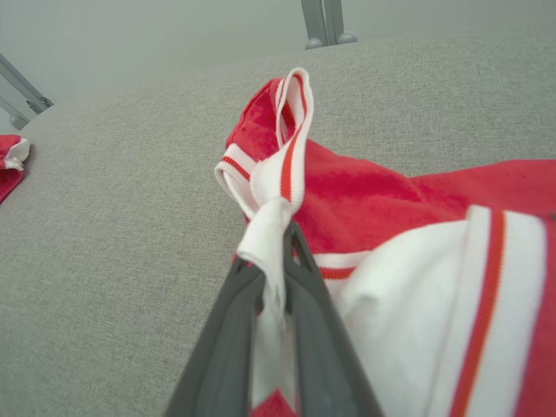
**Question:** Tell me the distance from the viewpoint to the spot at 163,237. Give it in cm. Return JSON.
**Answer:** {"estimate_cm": 22.1}

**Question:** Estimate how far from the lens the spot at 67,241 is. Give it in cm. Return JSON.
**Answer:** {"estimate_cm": 25.4}

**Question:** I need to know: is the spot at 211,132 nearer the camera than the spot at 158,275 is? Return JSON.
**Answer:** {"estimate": false}

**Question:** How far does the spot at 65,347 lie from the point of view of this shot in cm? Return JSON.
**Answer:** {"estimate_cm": 19.9}

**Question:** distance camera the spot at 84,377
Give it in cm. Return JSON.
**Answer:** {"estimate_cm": 18.4}

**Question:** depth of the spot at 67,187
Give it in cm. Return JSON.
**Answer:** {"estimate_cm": 30.1}

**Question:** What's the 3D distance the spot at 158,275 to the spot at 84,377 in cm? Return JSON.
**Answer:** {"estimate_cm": 8.3}

